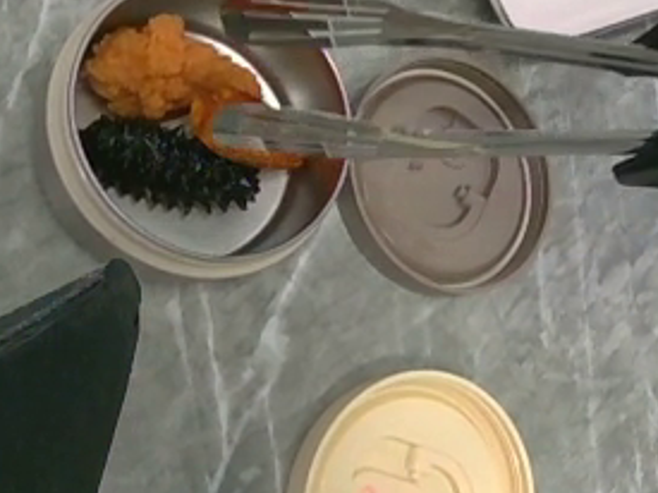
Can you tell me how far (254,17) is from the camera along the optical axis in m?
0.361

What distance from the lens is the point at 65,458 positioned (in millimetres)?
130

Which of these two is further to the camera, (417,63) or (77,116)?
(417,63)

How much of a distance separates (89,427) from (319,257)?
11.31 inches

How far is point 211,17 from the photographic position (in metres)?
0.376

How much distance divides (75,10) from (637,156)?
0.232 m

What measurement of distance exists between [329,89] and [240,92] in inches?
1.40

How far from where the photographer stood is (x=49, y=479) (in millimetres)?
125

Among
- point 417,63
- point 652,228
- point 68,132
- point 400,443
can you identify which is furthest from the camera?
point 652,228

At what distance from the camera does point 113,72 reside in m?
0.355

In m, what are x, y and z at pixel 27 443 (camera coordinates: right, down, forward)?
(-0.036, 0.023, 0.118)

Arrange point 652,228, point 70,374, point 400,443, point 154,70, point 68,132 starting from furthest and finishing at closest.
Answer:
point 652,228
point 400,443
point 154,70
point 68,132
point 70,374

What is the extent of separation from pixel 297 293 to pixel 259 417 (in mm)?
55

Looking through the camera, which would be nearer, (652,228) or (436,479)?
(436,479)

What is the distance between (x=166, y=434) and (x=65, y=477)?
257mm

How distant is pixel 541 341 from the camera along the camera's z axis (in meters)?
0.472

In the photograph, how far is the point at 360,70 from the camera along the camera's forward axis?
0.448 metres

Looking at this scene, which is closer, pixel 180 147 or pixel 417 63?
pixel 180 147

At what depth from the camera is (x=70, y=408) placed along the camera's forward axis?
0.429ft

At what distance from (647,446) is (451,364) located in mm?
132

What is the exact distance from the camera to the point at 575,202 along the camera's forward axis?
497 millimetres

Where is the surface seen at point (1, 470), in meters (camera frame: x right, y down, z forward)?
(-0.037, 0.025, 0.112)

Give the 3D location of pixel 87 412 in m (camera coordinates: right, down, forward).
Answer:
(-0.033, 0.023, 0.136)
